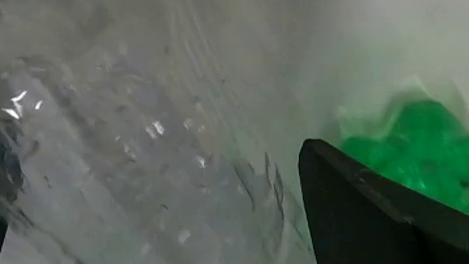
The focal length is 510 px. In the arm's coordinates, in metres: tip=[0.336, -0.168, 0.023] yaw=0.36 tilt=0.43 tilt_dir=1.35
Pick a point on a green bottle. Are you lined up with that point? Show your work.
Green bottle: at (444, 156)
Spot straight below the gripper: (149, 122)
Gap right in the picture ≈ 0.082 m
Gap up in the picture ≈ -0.001 m
Picture right, in the arm's axes = (cos(yaw), sin(yaw)) = (cos(0.36), sin(0.36)) = (0.936, 0.352)
Picture up, in the arm's axes = (-sin(yaw), cos(yaw)) = (-0.352, 0.936)
Move = gap right × picture right + gap up × picture up = 0.082 × (0.936, 0.352) + (-0.001) × (-0.352, 0.936) = (0.077, 0.028) m
Goal = tip + move = (0.336, -0.168) + (0.077, 0.028) = (0.413, -0.140) m
Length of the move = √(0.077² + 0.028²) = 0.082 m
Lined up (within 0.02 m)? 0.082 ≥ 0.02, so no
